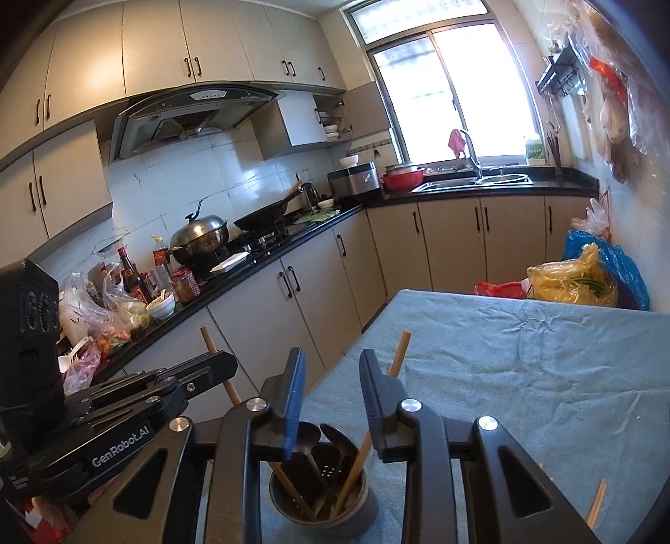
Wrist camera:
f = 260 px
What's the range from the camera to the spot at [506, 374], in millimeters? The spot at [506, 374] has a depth from the camera of 289 millimetres.
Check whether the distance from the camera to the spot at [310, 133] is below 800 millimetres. No
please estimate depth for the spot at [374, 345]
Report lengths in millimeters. Along the camera's viewing axis, the spot at [374, 345] is 448 millimetres out.
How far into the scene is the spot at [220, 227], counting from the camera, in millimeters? In camera coordinates, the spot at [220, 227] has a depth of 1049 millimetres.
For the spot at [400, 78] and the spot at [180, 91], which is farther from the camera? Of the spot at [400, 78] and the spot at [180, 91], the more remote from the camera is the spot at [400, 78].
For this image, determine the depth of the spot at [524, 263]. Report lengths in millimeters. Along the camera's viewing axis, the spot at [524, 263] is 1107 millimetres out.
